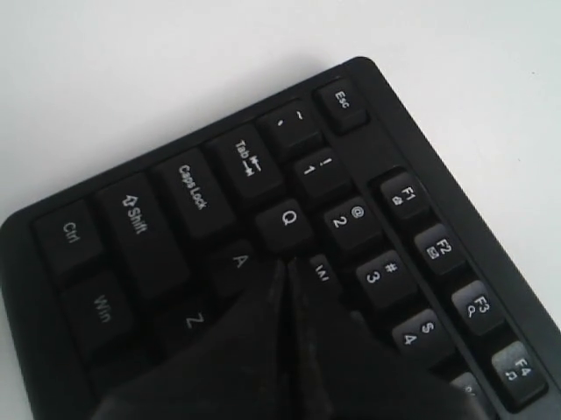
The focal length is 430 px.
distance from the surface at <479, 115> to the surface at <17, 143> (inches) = 6.9
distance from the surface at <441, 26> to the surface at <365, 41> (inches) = 1.3
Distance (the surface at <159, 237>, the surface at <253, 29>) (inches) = 3.9
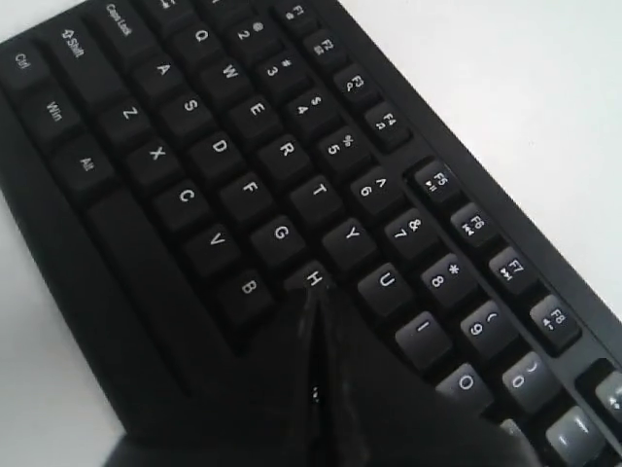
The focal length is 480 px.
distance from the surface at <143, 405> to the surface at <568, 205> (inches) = 6.6
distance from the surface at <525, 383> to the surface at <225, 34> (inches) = 6.1
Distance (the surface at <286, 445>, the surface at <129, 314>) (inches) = 4.4
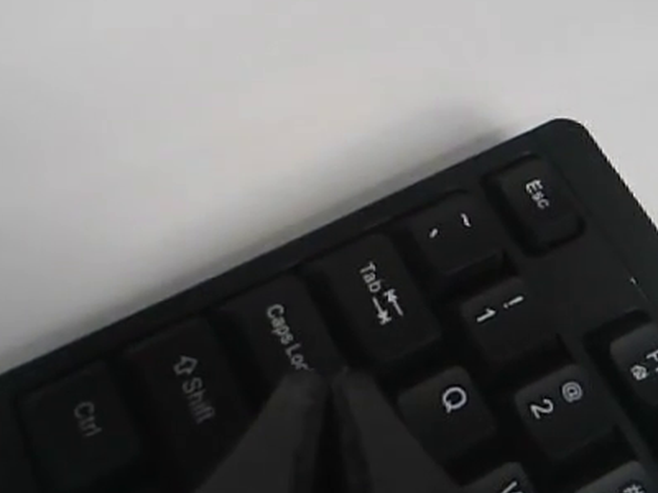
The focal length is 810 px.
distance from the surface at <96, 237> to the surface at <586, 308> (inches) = 4.0
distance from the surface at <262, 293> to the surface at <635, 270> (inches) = 2.8
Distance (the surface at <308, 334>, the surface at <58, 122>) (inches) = 3.2
